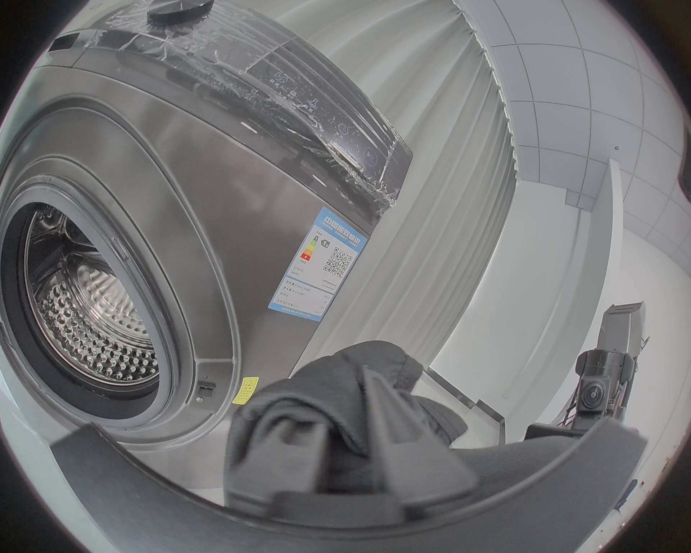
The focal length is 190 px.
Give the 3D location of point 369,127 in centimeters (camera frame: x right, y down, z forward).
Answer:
(2.4, -14.6, 15.4)

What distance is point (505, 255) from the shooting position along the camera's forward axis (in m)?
1.848

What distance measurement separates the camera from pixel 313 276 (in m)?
0.185

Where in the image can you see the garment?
(339, 411)

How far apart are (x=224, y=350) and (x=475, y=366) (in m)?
2.434

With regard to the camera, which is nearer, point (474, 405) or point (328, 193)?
point (328, 193)

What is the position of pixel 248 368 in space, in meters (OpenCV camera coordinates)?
(-0.109, 0.105, 0.184)

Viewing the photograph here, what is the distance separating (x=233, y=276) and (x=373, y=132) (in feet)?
0.623

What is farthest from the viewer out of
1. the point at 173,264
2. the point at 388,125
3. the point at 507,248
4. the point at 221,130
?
the point at 507,248

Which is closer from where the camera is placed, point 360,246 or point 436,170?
point 360,246

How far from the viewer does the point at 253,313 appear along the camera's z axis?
16.6 centimetres

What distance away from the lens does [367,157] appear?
159 millimetres

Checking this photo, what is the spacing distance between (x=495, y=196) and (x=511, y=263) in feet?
2.986

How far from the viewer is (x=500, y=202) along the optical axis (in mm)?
1528

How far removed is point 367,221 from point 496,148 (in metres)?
1.951

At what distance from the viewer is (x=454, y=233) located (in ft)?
3.753

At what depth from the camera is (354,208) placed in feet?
0.590

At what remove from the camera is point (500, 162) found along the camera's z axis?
4.171ft
